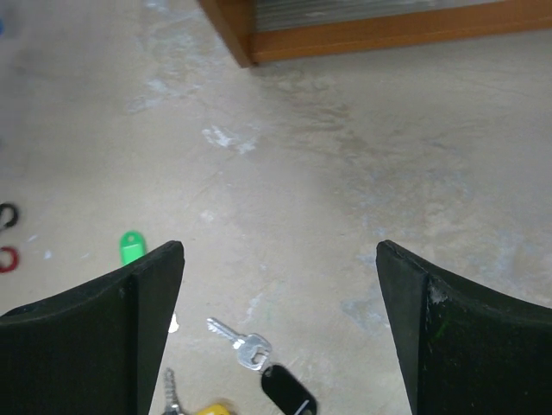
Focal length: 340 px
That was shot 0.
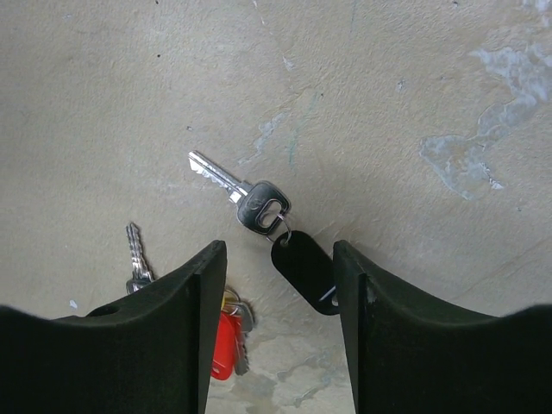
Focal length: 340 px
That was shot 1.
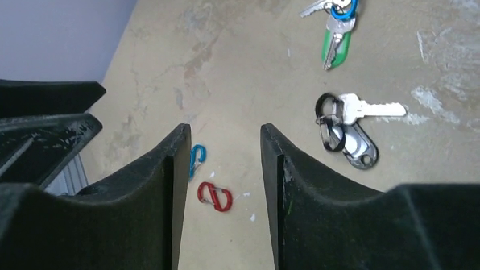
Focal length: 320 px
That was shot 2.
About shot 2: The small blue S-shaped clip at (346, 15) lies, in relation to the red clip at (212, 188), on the right side of it in the image.
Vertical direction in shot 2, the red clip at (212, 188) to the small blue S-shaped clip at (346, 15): up.
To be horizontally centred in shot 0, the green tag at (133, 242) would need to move right.
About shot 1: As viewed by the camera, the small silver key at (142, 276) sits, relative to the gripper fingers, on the left.
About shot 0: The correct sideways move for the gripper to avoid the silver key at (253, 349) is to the right.
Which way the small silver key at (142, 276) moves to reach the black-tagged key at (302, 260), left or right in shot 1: right.
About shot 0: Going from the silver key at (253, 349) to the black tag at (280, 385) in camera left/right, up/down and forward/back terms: 20 mm right, 23 mm down and 8 mm back.
